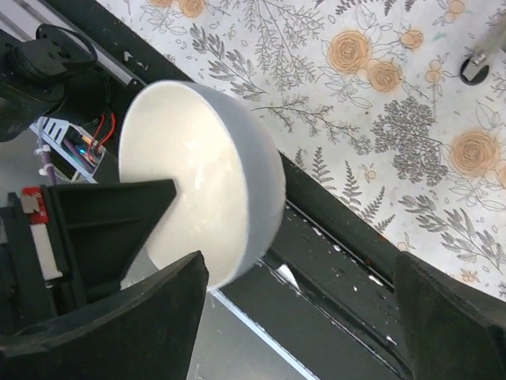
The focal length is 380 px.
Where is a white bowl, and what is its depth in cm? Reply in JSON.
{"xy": [195, 141], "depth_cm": 25.1}
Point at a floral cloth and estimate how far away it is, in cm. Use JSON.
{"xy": [459, 163], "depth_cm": 33.7}
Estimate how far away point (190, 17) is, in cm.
39.2
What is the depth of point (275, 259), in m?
0.388
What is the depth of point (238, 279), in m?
0.398
